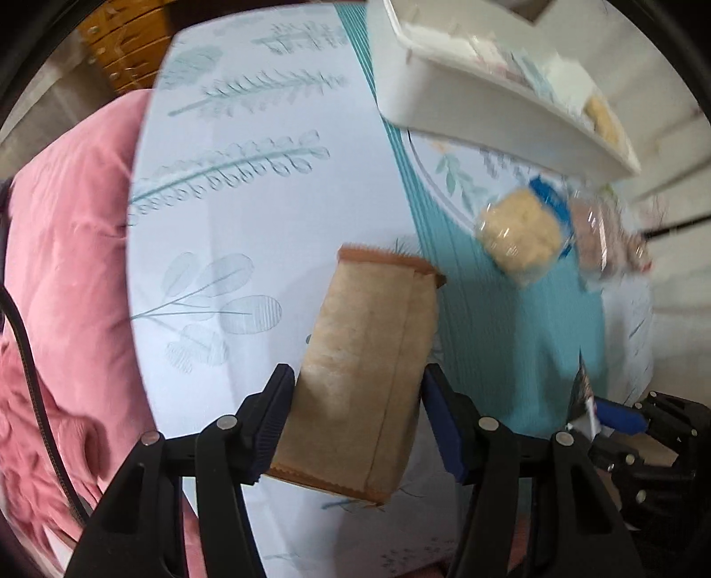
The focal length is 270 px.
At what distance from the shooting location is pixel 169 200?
0.150 metres

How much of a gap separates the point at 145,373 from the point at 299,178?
165 mm

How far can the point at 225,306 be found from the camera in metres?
0.151

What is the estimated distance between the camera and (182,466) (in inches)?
2.29

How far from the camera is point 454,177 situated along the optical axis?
0.186 m

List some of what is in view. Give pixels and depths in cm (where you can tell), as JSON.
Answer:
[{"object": "tan paper-wrapped snack", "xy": [365, 360], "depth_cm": 11.2}, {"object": "white organizer tray", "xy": [470, 102]}, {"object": "white leaf-print cloth", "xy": [266, 200], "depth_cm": 16.1}, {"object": "blue label", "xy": [551, 198]}, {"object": "teal striped band", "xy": [489, 347]}]

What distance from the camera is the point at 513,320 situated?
182 millimetres

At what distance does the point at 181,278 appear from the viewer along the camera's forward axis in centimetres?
14.7

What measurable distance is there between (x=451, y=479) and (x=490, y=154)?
0.884ft

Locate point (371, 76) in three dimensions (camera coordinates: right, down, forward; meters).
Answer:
(0.016, -0.205, 0.187)

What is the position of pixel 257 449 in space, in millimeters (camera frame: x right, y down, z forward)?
(-28, 42, 67)

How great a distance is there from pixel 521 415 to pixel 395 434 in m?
0.144

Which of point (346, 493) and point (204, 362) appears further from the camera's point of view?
point (204, 362)

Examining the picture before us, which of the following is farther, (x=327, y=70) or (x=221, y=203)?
(x=327, y=70)

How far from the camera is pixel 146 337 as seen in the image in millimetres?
139

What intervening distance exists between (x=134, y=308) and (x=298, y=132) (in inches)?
6.59

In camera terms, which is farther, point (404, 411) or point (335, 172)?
point (335, 172)

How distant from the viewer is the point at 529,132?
0.532ft
